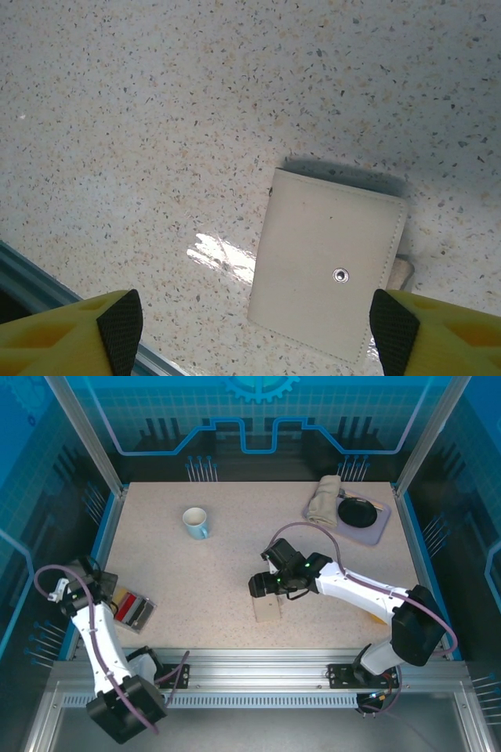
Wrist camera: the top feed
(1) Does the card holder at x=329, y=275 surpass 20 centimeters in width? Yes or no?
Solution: No
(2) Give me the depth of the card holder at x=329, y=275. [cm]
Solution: It's about 18 centimeters away.
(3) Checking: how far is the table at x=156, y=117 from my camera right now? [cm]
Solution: 24 centimeters from the camera.
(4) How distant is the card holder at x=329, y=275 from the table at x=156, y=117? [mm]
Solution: Looks like 170 millimeters.
